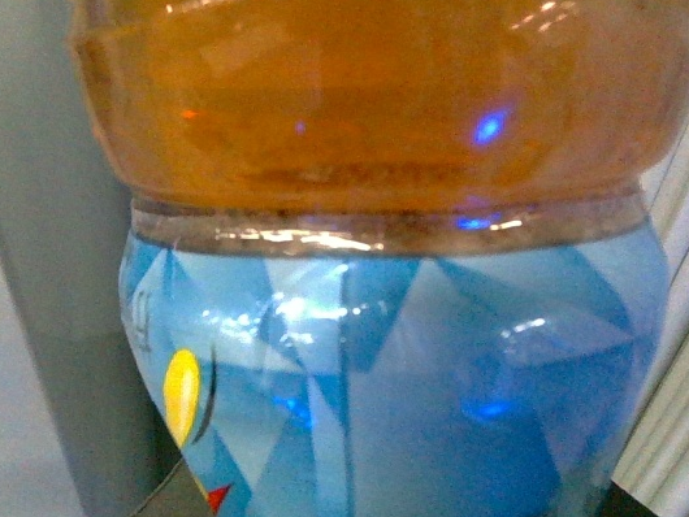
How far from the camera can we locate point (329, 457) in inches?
2.61

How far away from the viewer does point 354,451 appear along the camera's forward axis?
67mm

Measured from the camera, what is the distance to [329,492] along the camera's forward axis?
0.064 metres

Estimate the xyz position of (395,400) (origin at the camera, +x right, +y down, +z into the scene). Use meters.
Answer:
(0.007, 0.020, 0.072)

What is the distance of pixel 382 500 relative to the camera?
0.211 feet

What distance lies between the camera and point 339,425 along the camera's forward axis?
0.070m

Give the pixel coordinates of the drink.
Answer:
(390, 264)

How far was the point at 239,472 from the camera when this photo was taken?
0.230 feet

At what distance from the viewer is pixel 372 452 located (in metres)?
0.067

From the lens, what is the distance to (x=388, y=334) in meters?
0.098
